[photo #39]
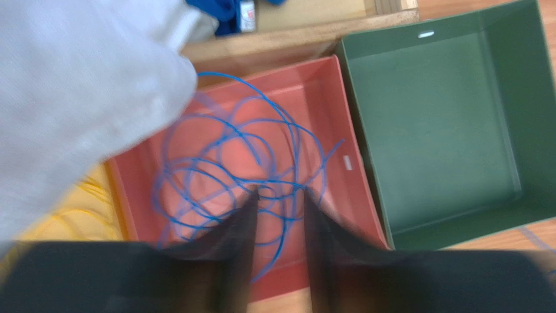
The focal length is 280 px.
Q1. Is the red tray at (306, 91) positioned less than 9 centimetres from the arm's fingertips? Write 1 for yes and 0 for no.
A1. 0

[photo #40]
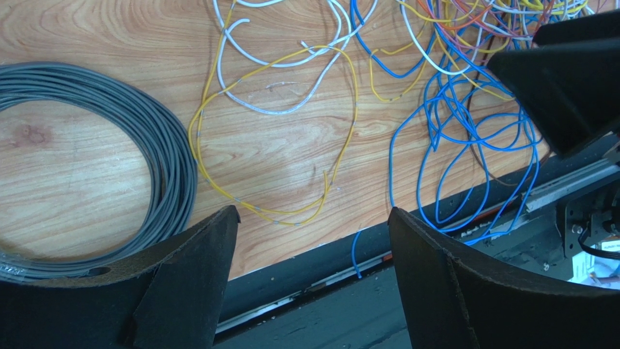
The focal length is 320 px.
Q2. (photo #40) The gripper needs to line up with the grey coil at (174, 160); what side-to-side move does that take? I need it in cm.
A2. left by 7.8 centimetres

